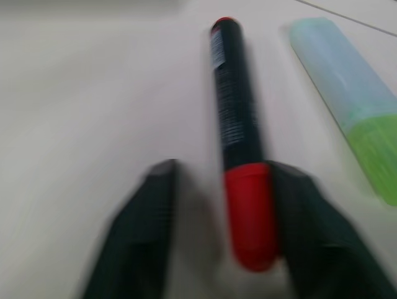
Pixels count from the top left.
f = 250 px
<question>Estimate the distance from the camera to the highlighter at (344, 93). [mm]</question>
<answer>about 114 mm</answer>
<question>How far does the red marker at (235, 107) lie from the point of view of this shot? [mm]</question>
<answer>about 98 mm</answer>
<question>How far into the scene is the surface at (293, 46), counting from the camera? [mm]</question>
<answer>about 143 mm</answer>
